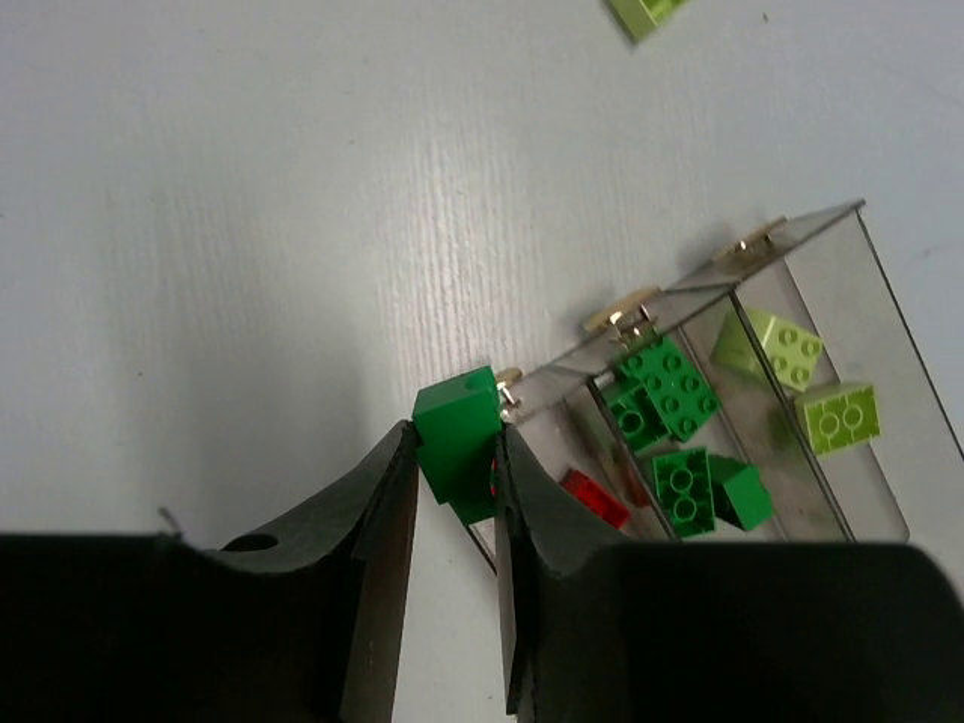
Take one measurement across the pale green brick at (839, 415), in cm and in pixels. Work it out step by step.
True size ≈ 3.6 cm
Opposite edges: (831, 386), (848, 447)
Apparent size = sqrt((848 - 831)^2 + (447 - 386)^2) = 63 px
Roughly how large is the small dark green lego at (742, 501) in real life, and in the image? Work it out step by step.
True size ≈ 3.7 cm
Opposite edges: (736, 459), (747, 531)
Apparent size = sqrt((747 - 736)^2 + (531 - 459)^2) = 73 px
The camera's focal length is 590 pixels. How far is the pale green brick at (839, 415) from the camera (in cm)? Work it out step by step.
Distance from the camera = focal length * true size / apparent size = 590 * 3.6 / 63 = 33.7 cm
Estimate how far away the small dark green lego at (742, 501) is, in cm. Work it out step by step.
Distance from the camera = focal length * true size / apparent size = 590 * 3.7 / 73 = 29.9 cm
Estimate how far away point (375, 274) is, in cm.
29.5
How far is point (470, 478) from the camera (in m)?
0.138
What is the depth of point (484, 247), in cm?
30.5
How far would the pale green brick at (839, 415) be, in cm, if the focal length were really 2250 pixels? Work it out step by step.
Distance from the camera = focal length * true size / apparent size = 2250 * 3.6 / 63 = 128.6 cm
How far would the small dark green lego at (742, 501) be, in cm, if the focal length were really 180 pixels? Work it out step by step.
Distance from the camera = focal length * true size / apparent size = 180 * 3.7 / 73 = 9.1 cm
